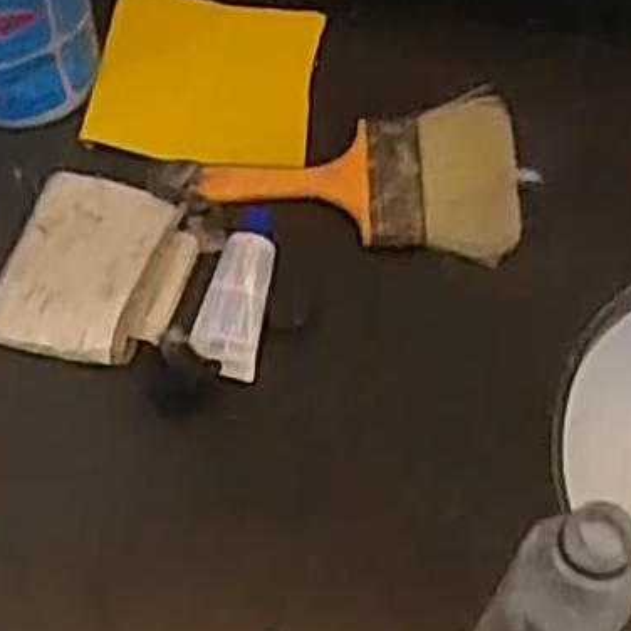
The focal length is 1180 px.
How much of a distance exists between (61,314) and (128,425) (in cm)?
8.4

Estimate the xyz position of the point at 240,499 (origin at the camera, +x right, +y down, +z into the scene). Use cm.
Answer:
(-4.3, 10.6, 67.3)

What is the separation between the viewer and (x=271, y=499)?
2.214 ft

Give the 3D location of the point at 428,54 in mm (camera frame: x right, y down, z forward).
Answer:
(96, -221, 1039)

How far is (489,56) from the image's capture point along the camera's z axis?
3.314 feet

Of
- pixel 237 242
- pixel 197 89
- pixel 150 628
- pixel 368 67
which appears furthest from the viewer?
pixel 368 67

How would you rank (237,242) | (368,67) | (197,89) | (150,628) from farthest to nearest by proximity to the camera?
1. (368,67)
2. (197,89)
3. (237,242)
4. (150,628)

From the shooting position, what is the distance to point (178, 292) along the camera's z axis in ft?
2.400

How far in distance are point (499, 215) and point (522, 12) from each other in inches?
11.82

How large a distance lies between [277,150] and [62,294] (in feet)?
0.577

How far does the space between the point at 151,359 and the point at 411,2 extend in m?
0.481

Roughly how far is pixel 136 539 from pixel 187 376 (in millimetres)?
100

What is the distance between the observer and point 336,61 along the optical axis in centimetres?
107.6

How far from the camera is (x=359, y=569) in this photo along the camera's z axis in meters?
0.656

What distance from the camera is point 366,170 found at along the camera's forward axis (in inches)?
30.62

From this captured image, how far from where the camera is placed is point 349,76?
1.074 metres

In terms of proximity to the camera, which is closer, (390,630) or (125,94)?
(390,630)

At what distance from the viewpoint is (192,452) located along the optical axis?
682 millimetres

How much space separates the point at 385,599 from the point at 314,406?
0.404 feet

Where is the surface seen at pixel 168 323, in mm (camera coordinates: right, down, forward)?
(-89, 5, 718)

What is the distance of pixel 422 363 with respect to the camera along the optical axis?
725 millimetres

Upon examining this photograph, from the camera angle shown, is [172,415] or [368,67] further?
[368,67]
